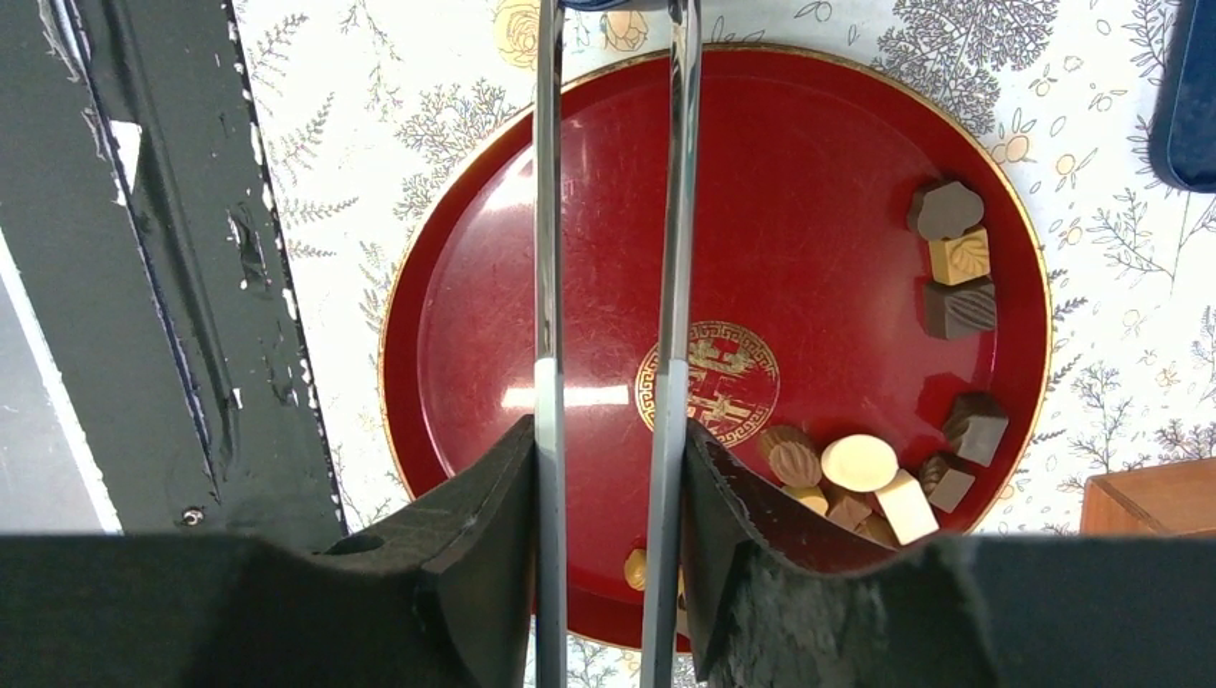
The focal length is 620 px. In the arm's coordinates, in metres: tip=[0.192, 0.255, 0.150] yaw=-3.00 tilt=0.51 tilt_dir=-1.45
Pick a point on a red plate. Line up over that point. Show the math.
Red plate: at (825, 142)
Going straight down, the gripper lands at: (609, 278)
Offset right in the image ≈ 0.091 m
Offset up in the image ≈ 0.058 m
Image right, in the arm's axes = (cos(yaw), sin(yaw)) = (cos(-3.00), sin(-3.00)) = (-0.990, -0.141)
Image up, in the arm's axes = (-sin(yaw), cos(yaw)) = (0.141, -0.990)
Move = offset right × image right + offset up × image up = 0.091 × (-0.990, -0.141) + 0.058 × (0.141, -0.990) = (-0.082, -0.070) m
Goal = tip + move = (0.192, 0.255) + (-0.082, -0.070) = (0.110, 0.185) m
Distance to move = √((-0.082)² + (-0.070)²) = 0.108 m
Lined up already (within 0.02 m)? 0.108 ≥ 0.02, so no
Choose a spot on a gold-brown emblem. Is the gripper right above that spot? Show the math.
Gold-brown emblem: at (732, 361)
Going straight down, the gripper lands at: (609, 278)
Offset right in the image ≈ 0.058 m
Offset up in the image ≈ -0.042 m
Image right, in the arm's axes = (cos(yaw), sin(yaw)) = (cos(-3.00), sin(-3.00)) = (-0.990, -0.141)
Image up, in the arm's axes = (-sin(yaw), cos(yaw)) = (0.141, -0.990)
Move = offset right × image right + offset up × image up = 0.058 × (-0.990, -0.141) + (-0.042) × (0.141, -0.990) = (-0.063, 0.033) m
Goal = tip + move = (0.192, 0.255) + (-0.063, 0.033) = (0.129, 0.288) m
Distance to move = √((-0.063)² + 0.033²) = 0.071 m
Lined up (within 0.02 m)? 0.071 ≥ 0.02, so no
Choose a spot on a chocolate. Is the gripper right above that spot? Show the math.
Chocolate: at (960, 307)
Going straight down, the gripper lands at: (609, 278)
Offset right in the image ≈ 0.155 m
Offset up in the image ≈ -0.011 m
Image right, in the arm's axes = (cos(yaw), sin(yaw)) = (cos(-3.00), sin(-3.00)) = (-0.990, -0.141)
Image up, in the arm's axes = (-sin(yaw), cos(yaw)) = (0.141, -0.990)
Move = offset right × image right + offset up × image up = 0.155 × (-0.990, -0.141) + (-0.011) × (0.141, -0.990) = (-0.155, -0.011) m
Goal = tip + move = (0.192, 0.255) + (-0.155, -0.011) = (0.037, 0.244) m
Distance to move = √((-0.155)² + (-0.011)²) = 0.155 m
Lined up (within 0.02 m)? 0.155 ≥ 0.02, so no
